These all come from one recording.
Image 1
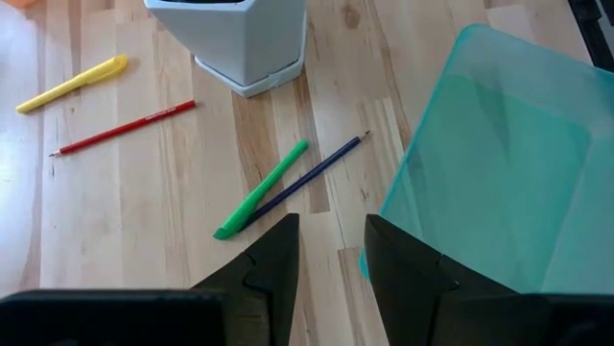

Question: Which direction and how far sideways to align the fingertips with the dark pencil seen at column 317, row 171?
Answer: Left 0.3 centimetres.

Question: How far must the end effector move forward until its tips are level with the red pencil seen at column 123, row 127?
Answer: 24.9 centimetres.

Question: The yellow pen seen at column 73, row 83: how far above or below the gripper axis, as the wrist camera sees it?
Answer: Up 3.4 centimetres.

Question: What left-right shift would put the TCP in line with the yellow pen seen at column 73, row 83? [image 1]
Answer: Left 28.8 centimetres.

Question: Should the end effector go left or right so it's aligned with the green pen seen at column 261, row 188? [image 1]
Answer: Left.

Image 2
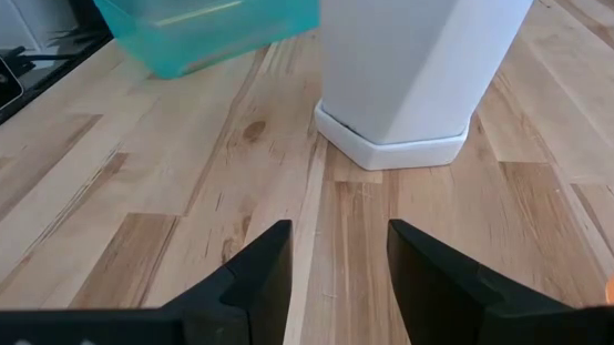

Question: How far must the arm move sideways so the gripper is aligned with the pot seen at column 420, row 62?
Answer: Right 5.2 centimetres.

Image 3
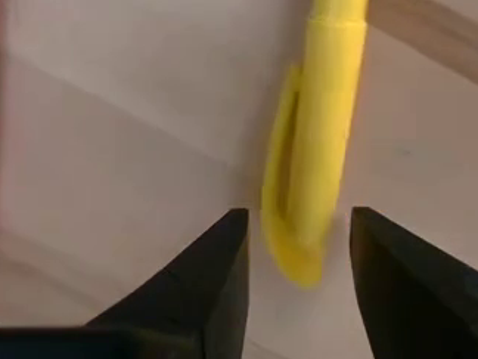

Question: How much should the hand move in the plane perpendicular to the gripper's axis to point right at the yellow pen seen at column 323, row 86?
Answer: Right 0.2 centimetres, up 3.3 centimetres.

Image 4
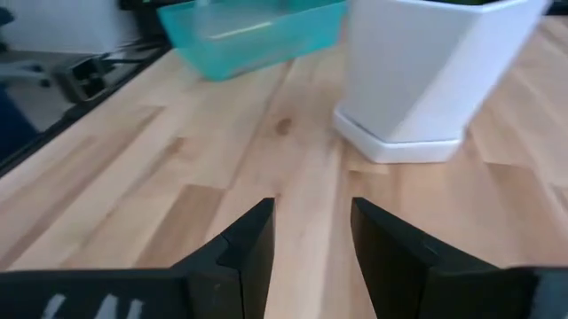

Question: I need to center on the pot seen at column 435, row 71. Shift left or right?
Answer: Right.

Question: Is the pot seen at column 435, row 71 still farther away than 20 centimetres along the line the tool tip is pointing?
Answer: No.

